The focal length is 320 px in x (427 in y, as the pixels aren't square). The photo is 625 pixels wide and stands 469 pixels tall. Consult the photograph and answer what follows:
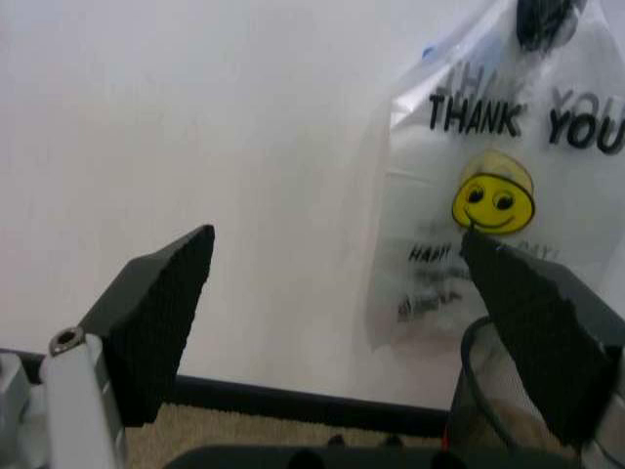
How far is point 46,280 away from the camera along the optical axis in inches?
19.70

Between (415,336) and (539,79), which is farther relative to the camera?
(415,336)

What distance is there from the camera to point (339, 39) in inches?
14.86

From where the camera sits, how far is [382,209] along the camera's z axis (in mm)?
425

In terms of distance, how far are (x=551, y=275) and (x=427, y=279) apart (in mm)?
366

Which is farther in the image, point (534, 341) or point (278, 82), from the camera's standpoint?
point (278, 82)

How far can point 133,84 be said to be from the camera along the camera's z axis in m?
0.397

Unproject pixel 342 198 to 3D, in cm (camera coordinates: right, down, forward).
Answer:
(4.2, -4.0, 44.1)

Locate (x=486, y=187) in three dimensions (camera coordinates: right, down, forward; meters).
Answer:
(0.222, -0.048, 0.402)

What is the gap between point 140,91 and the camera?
1.311ft

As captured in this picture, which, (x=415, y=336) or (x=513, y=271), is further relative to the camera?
(x=415, y=336)

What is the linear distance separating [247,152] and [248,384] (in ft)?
1.042

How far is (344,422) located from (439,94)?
17.50 inches

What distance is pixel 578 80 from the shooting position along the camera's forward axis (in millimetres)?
368

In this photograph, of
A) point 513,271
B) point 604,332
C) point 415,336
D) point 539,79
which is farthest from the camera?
point 415,336

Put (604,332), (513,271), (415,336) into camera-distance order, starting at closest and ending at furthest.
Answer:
1. (604,332)
2. (513,271)
3. (415,336)

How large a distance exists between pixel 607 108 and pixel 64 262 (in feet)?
2.477

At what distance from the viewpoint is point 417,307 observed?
0.467m

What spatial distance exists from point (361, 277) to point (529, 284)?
1.260 feet

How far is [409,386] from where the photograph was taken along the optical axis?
563 millimetres

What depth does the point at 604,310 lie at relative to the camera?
87 millimetres

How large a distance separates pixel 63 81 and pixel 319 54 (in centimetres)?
32.6

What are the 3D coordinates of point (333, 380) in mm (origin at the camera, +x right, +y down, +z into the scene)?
(38, 188, 557)
